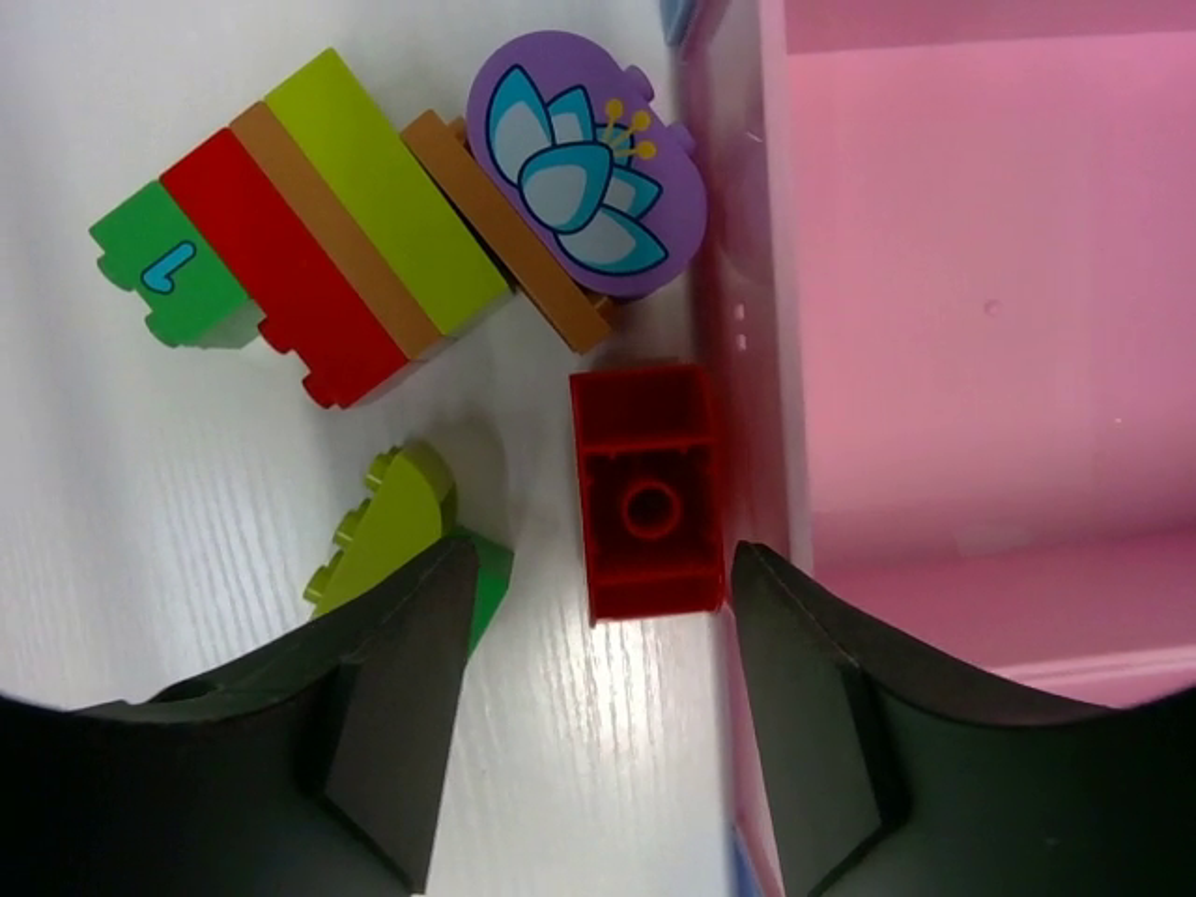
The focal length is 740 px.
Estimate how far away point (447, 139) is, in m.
0.16
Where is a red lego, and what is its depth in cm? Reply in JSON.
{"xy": [645, 440], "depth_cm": 16.5}
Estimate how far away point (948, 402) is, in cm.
20.8
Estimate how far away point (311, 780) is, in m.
0.07
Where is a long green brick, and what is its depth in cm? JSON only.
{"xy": [322, 103], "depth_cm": 15.9}
